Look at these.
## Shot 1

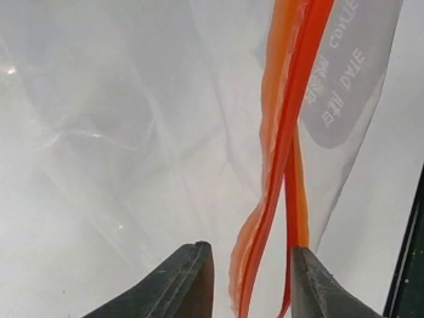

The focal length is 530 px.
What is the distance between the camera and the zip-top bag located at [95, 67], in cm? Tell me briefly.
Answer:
Depth: 45.1 centimetres.
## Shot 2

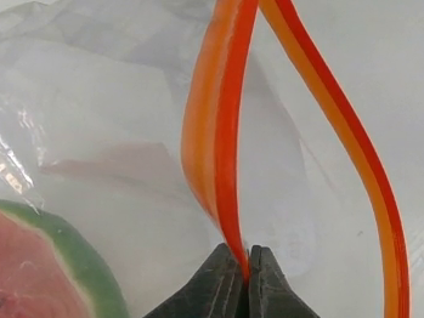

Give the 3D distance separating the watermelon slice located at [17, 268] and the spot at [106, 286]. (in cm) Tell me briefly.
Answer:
It comes to 4.9 centimetres.
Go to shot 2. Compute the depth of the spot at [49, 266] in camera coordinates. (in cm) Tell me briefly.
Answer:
Maybe 29.9 centimetres.
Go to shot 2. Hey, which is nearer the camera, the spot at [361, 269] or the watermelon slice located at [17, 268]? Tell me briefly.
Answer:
Pretty sure it's the watermelon slice located at [17, 268].
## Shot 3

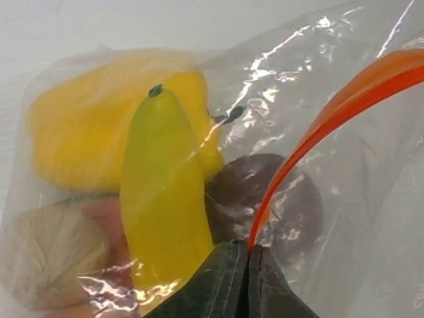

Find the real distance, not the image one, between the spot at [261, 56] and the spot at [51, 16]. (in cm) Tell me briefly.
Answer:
roughly 12.5 centimetres
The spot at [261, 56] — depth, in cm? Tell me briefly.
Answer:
Its depth is about 32.9 centimetres.
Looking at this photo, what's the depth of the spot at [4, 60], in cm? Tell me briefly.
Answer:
It's roughly 31.0 centimetres from the lens.
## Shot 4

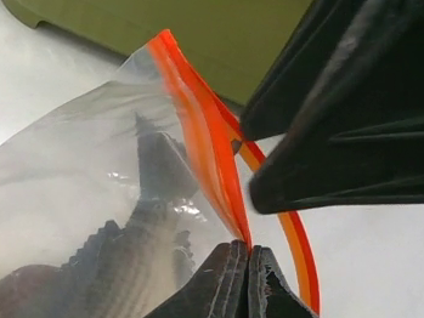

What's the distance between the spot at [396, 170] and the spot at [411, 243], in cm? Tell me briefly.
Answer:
~37.7 centimetres
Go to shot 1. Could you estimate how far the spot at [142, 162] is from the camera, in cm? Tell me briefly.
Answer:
About 40.5 centimetres.
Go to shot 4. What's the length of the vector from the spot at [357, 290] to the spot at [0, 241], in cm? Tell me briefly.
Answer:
About 28.9 centimetres, straight-line.
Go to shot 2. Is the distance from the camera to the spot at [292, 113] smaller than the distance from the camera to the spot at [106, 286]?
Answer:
No.
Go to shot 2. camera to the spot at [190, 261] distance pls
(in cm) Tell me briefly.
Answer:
It's 32.3 centimetres away.
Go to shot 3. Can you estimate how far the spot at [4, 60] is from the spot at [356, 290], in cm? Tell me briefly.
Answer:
I get 24.0 centimetres.
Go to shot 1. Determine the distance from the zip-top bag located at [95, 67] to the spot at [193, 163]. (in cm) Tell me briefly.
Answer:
Best guess: 12.0 centimetres.
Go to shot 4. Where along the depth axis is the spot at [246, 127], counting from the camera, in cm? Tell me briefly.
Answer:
It's about 24.1 centimetres away.
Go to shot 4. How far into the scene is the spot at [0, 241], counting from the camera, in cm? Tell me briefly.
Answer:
About 33.0 centimetres.
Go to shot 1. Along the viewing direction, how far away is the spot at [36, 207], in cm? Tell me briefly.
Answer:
That's 37.7 centimetres.
